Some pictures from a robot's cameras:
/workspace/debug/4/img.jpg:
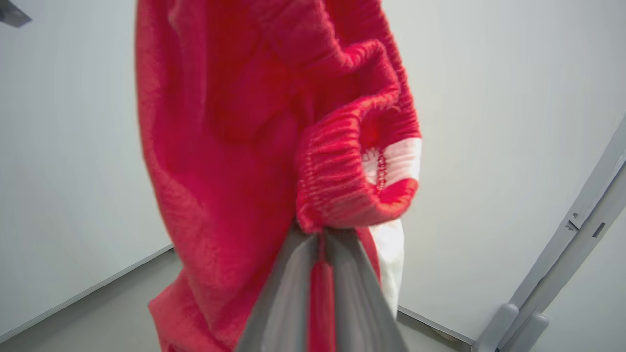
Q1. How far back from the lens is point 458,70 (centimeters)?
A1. 49.9cm

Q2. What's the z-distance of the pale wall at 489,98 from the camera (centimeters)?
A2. 49.4cm

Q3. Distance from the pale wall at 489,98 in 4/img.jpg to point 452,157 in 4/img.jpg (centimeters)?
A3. 13.9cm

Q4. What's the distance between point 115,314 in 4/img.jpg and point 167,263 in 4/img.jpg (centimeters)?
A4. 23.8cm

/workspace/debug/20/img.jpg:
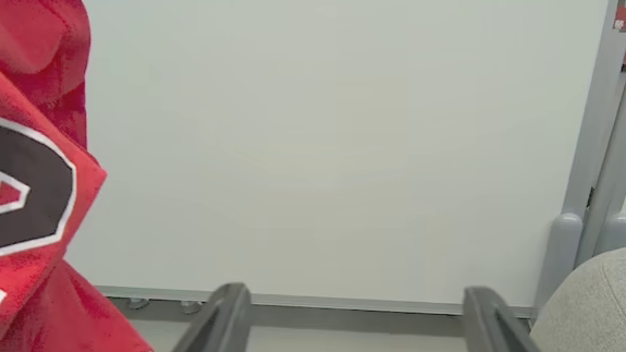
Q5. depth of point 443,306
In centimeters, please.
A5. 80.0cm

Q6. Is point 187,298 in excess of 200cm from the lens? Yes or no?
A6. no

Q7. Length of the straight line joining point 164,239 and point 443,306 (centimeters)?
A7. 44.2cm

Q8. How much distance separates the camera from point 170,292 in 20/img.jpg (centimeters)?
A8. 87.3cm

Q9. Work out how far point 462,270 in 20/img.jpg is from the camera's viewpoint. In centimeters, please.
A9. 77.3cm

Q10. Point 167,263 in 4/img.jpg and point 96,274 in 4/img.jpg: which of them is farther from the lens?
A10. point 167,263 in 4/img.jpg

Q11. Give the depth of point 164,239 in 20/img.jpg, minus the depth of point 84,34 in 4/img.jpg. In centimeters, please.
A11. 40.8cm

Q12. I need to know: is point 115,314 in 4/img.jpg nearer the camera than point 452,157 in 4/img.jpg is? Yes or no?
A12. no

